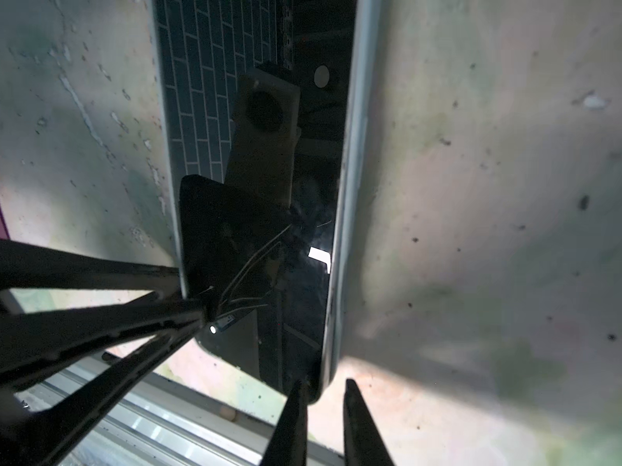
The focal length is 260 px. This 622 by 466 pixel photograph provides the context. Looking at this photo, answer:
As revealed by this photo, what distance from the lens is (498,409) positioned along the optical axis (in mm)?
90

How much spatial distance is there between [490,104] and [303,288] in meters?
0.076

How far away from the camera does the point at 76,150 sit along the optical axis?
0.137 meters

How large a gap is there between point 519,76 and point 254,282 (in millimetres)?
99

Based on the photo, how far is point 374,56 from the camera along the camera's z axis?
0.075 meters

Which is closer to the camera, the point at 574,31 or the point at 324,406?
the point at 574,31

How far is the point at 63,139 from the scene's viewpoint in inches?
5.44

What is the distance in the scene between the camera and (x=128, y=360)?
0.098 m

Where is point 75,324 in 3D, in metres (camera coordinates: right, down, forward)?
(-0.067, 0.024, 0.077)

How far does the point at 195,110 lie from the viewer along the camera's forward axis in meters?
0.088

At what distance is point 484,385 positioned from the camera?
0.293 ft

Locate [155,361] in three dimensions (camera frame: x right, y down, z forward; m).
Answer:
(-0.060, 0.047, 0.103)

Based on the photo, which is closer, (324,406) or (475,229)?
(475,229)

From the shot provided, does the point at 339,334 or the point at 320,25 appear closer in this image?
the point at 320,25

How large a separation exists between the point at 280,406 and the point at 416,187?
0.121m

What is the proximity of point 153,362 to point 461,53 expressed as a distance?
139mm

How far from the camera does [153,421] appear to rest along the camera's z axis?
18.9 cm
